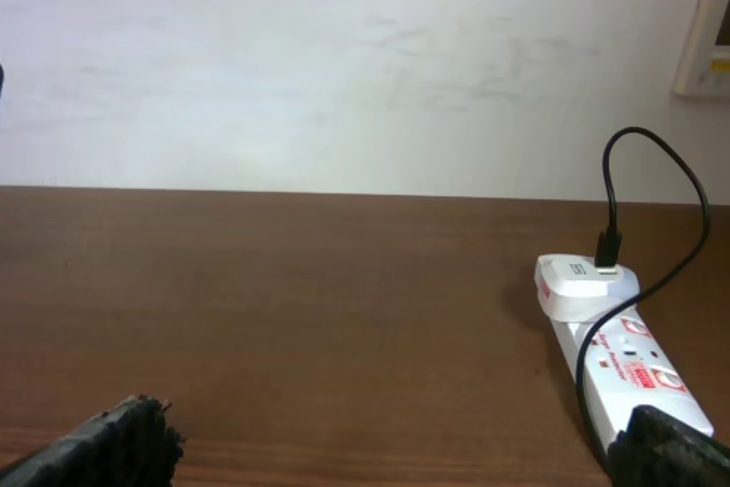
Prompt: Is the white socket at pixel [624, 360] right of the gripper or left of it?
Response: right

Prompt: left or right of the jaws: the black plug at pixel [608, 254]
Response: right

Prompt: How far is the white socket at pixel [624, 360] beyond where the jaws currently end, along the gripper axis? (in mm)
Response: 192

Prompt: How far in front of the tool tip does the black plug at pixel [608, 254] sit along the approach axis, ignoring sideways offset? (in mm)
Response: 256

